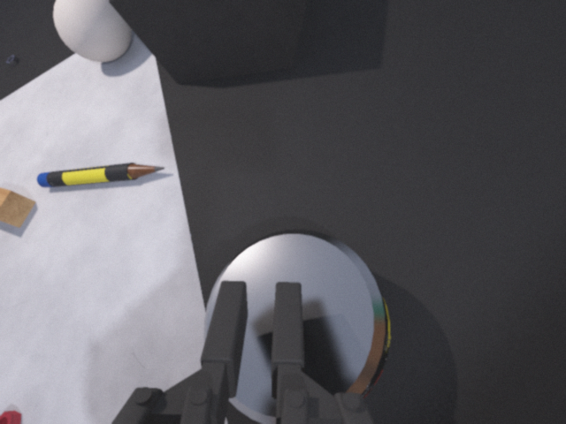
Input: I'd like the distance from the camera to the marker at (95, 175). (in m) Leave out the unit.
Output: 0.272
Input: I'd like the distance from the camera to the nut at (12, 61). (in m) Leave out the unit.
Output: 0.438
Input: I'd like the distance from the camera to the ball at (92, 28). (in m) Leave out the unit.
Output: 0.309
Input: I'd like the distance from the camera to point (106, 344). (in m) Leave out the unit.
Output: 0.217
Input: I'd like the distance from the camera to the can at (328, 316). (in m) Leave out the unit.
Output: 0.143
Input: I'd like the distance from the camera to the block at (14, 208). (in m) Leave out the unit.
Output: 0.292
